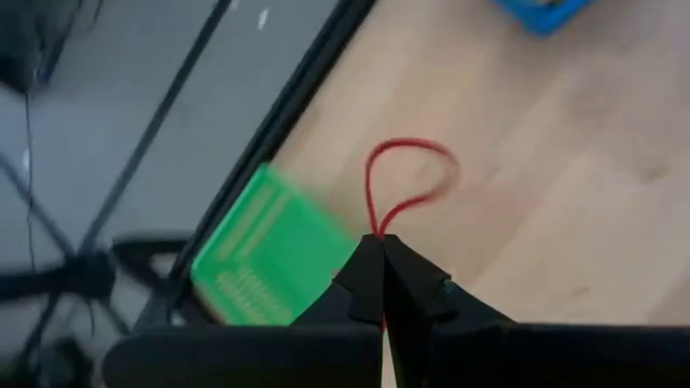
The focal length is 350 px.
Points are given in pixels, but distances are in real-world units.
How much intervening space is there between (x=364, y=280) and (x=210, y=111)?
1528mm

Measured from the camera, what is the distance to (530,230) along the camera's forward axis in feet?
0.821

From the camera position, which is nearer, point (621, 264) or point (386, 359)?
point (621, 264)

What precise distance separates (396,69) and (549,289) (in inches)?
8.12

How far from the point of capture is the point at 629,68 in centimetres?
23.5

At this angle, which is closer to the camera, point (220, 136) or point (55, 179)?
point (220, 136)

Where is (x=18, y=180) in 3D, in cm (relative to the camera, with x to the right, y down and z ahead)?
(-183.0, -9.4, 192.3)

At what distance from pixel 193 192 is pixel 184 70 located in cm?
54.0

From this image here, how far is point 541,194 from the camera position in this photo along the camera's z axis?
0.249m

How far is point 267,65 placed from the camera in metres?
1.353

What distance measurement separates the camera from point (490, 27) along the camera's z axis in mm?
269

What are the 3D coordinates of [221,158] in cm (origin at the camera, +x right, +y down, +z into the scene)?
(-50.8, -15.5, 140.4)

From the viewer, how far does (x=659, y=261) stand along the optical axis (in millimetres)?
222

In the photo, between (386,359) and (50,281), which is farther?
(50,281)

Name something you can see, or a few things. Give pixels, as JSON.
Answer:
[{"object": "red rubber band", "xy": [401, 185]}]

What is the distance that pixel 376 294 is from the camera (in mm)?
68

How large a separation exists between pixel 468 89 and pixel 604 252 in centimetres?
15.0

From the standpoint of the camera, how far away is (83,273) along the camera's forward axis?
5.038ft
